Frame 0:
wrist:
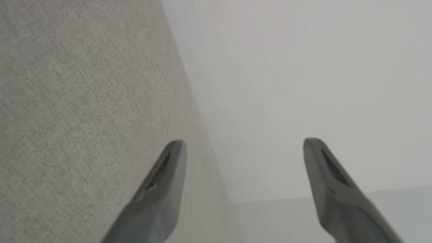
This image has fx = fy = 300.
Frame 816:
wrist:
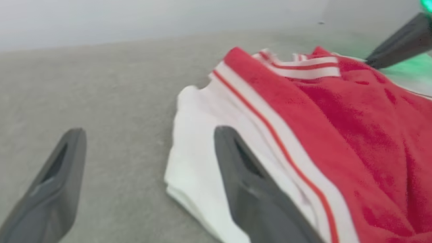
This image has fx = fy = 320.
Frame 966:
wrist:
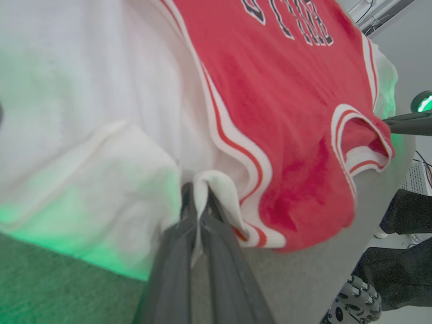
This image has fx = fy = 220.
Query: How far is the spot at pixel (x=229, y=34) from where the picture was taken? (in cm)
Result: 13.4
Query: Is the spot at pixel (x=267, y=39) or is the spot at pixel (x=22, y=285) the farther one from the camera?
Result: spot at pixel (x=267, y=39)
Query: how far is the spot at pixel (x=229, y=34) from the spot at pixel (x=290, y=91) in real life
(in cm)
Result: 5.8
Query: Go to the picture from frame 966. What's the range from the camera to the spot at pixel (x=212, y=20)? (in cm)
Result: 13.1
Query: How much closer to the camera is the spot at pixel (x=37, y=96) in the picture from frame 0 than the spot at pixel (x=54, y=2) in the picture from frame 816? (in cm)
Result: 23.8
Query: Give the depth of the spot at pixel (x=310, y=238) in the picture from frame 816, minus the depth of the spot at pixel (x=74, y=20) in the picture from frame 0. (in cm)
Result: -13.8
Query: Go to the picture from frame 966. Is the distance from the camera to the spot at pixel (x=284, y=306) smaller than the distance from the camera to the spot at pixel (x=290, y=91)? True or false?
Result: True.
